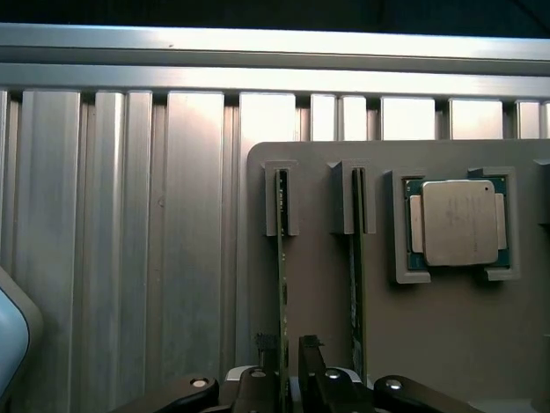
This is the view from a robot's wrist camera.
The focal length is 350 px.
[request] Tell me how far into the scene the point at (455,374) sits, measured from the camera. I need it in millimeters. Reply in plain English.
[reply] Roughly 182 millimetres.
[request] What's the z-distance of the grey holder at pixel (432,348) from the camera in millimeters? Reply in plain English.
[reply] Close to 182 millimetres.
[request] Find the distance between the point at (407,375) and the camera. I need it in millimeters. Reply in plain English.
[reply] Its depth is about 180 millimetres.
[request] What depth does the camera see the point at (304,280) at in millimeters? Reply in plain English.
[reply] Around 181 millimetres.
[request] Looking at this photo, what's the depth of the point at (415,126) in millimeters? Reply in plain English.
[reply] Maybe 197 millimetres.
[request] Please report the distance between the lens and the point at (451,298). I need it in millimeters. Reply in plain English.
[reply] The camera is 184 millimetres from the point at (451,298).
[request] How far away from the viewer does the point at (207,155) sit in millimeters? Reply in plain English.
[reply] Depth: 192 millimetres.
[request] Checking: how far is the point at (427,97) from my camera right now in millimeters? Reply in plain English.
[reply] It's about 200 millimetres away.
